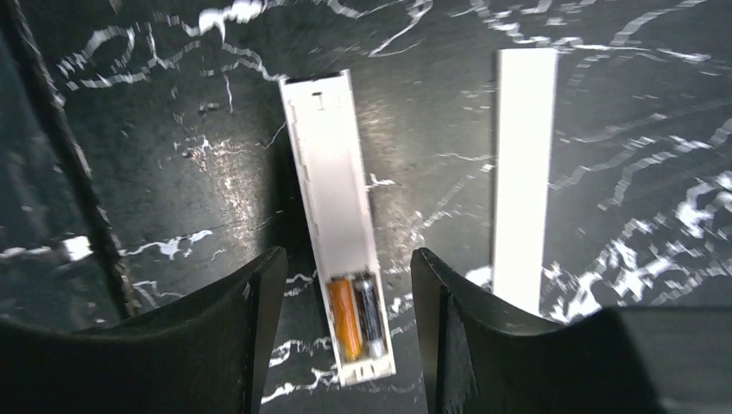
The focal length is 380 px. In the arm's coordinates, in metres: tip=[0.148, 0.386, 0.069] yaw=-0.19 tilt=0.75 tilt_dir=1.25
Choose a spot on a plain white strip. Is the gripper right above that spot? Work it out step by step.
Plain white strip: pixel (526, 65)
Where the gripper would land: (342, 242)
Offset right in the image ≈ 0.097 m
Offset up in the image ≈ 0.086 m
Image right, in the arm's axes = (cos(yaw), sin(yaw)) = (cos(-0.19), sin(-0.19)) = (0.982, -0.189)
Image up, in the arm's axes = (-sin(yaw), cos(yaw)) = (0.189, 0.982)
Move = offset right * image right + offset up * image up = 0.097 * (0.982, -0.189) + 0.086 * (0.189, 0.982) = (0.112, 0.066) m
Goal = tip + move = (0.148, 0.386) + (0.112, 0.066) = (0.260, 0.452) m
Distance to move = sqrt(0.112^2 + 0.066^2) = 0.130 m
Lined up (within 0.02 m)? 0.130 >= 0.02, so no
